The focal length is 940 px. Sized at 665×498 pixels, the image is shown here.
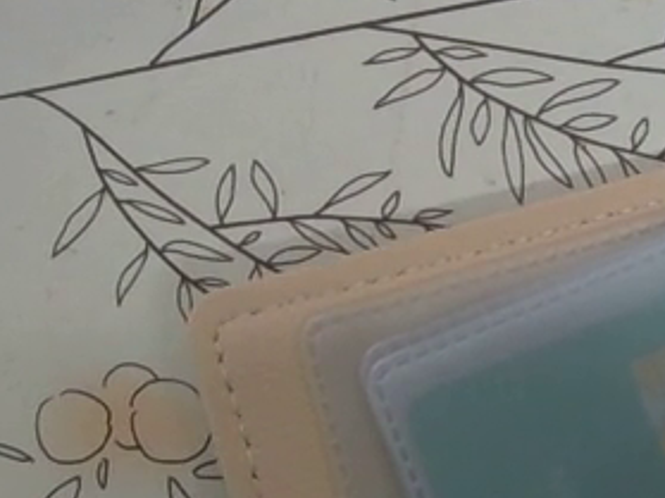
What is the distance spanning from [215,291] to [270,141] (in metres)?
0.02

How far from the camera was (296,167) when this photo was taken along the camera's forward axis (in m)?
0.10

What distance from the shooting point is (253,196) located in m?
0.10

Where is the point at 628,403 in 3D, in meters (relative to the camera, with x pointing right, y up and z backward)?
(0.032, -0.017, -0.098)

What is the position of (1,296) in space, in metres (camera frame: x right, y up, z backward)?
(-0.036, -0.005, -0.105)

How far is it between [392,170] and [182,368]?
0.104 ft

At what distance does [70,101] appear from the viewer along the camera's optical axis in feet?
0.35

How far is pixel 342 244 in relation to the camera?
0.342 ft

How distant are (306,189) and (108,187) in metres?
0.02

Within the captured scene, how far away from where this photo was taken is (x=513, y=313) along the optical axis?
10.1 centimetres

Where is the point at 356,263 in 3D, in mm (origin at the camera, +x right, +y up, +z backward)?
(3, -2, -104)

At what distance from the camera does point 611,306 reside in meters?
0.10

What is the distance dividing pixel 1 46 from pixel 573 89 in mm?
64

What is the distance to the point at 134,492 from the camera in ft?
0.34

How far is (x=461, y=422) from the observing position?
0.10 meters

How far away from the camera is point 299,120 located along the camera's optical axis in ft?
0.35

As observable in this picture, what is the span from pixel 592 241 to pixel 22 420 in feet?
0.21
